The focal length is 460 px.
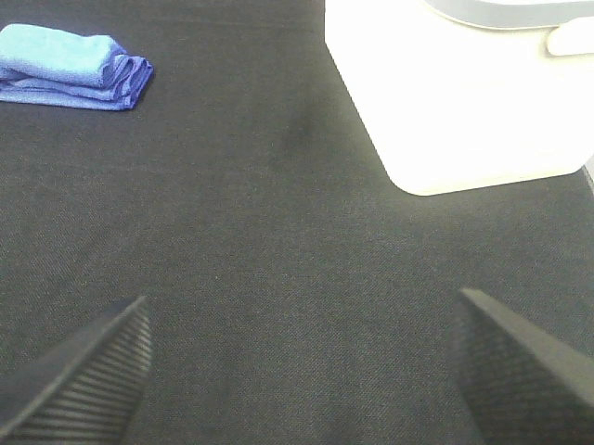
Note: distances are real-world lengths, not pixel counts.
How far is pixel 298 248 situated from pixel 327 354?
100 millimetres

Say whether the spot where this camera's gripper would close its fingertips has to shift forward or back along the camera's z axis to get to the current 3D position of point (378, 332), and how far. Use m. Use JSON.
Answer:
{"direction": "forward", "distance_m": 0.251}

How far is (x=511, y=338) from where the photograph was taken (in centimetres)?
9.1

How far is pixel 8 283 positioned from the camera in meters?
0.389

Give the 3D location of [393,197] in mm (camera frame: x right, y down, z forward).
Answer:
(95, -8, 461)

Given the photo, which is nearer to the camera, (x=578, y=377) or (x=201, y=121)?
(x=578, y=377)

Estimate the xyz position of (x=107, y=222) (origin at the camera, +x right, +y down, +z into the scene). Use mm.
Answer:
(-176, 15, 431)

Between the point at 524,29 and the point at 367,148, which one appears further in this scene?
the point at 367,148

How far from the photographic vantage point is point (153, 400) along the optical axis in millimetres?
335

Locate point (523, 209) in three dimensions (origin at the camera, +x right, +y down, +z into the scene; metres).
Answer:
(0.221, 0.003, 0.456)

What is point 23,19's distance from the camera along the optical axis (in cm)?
64.8

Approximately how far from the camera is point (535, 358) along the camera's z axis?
3.29 inches

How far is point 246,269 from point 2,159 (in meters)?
0.285

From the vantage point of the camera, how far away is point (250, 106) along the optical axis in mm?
544

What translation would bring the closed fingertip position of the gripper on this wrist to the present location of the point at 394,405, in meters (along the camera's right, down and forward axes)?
(0.070, 0.112, 0.216)

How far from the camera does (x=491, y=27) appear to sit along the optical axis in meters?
0.299

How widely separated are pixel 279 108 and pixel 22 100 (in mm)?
290

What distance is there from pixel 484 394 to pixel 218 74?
539mm

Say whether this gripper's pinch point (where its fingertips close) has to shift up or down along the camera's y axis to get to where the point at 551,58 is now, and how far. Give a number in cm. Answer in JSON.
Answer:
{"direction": "up", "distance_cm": 13.7}

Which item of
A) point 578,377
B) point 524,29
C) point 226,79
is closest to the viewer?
point 578,377

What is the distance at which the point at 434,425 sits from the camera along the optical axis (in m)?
0.330

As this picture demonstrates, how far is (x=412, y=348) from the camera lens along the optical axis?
1.195ft

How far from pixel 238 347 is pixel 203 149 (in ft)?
0.736

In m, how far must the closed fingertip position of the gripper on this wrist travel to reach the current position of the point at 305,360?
0.251

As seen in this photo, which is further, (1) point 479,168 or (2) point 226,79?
(2) point 226,79

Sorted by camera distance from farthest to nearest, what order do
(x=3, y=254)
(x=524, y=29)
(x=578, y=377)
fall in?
(x=3, y=254), (x=524, y=29), (x=578, y=377)

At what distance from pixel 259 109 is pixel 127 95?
0.492 ft
